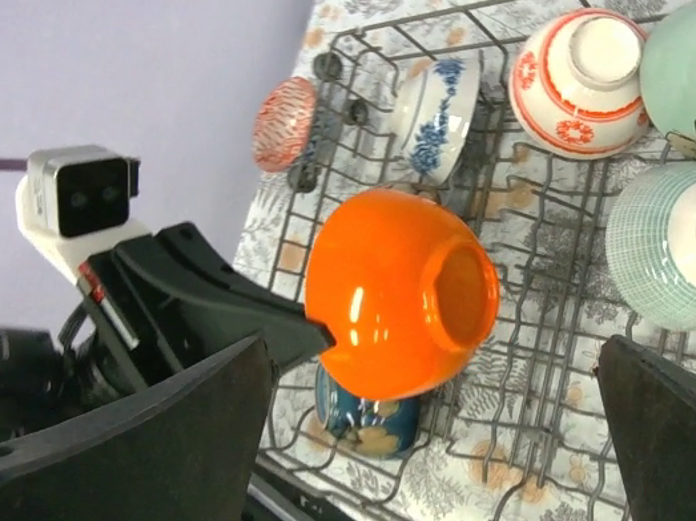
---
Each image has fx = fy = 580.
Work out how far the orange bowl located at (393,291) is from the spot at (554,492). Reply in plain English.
Looks like 0.269 m.
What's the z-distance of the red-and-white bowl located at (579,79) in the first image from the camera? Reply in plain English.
It's roughly 0.373 m from the lens.
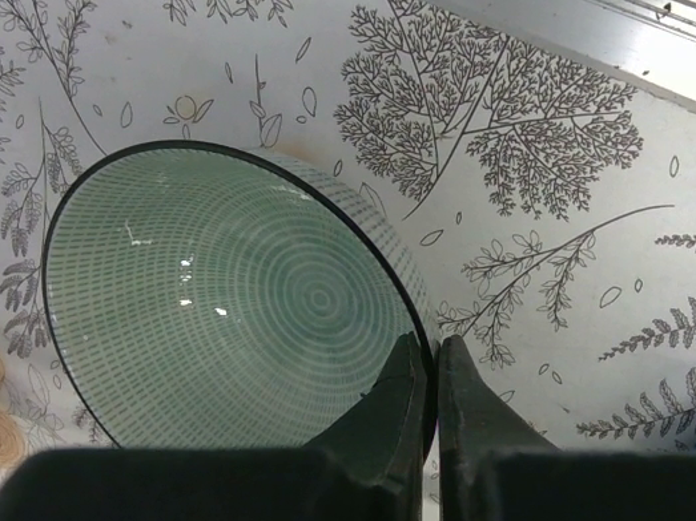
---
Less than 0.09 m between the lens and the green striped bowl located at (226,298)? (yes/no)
no
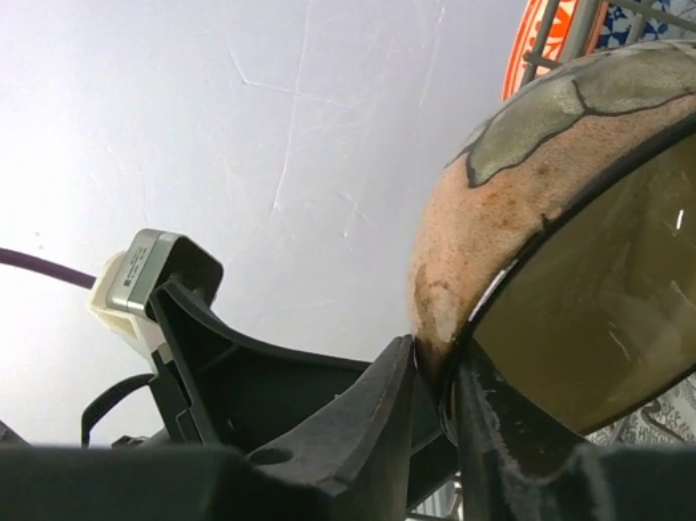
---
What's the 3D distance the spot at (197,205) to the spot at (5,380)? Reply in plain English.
Looks like 0.269 m.
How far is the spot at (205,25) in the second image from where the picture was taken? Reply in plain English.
0.188 m, roughly.
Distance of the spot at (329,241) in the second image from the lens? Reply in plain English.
0.179 m from the camera.
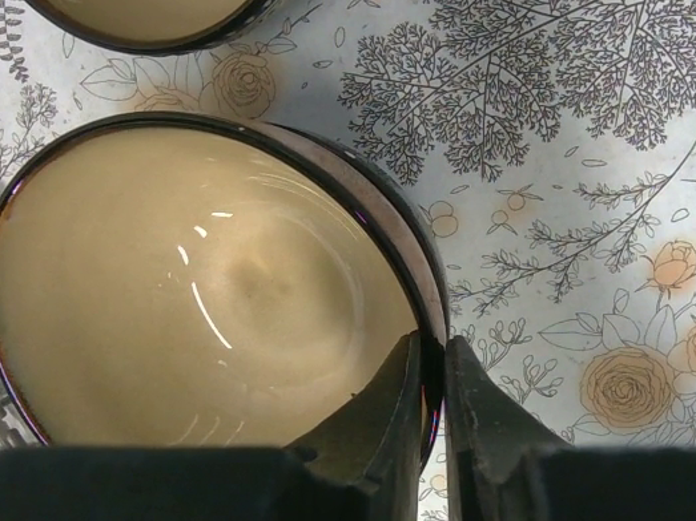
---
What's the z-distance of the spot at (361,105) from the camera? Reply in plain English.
Depth: 0.231 m.
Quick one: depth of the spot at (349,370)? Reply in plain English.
It's 0.195 m away.
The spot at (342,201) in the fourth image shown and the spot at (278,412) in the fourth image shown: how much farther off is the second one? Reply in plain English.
0.070 m.
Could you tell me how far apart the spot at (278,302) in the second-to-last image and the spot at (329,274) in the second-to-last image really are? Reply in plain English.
About 0.056 m apart.
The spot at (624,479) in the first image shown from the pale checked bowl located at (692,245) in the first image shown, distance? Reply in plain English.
Just about 0.234 m.
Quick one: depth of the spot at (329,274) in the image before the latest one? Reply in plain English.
I'd estimate 0.541 m.
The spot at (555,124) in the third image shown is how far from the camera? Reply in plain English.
The depth is 0.112 m.
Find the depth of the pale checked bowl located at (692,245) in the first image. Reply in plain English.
Approximately 0.303 m.
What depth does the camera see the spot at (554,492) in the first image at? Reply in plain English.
Its depth is about 0.425 m.
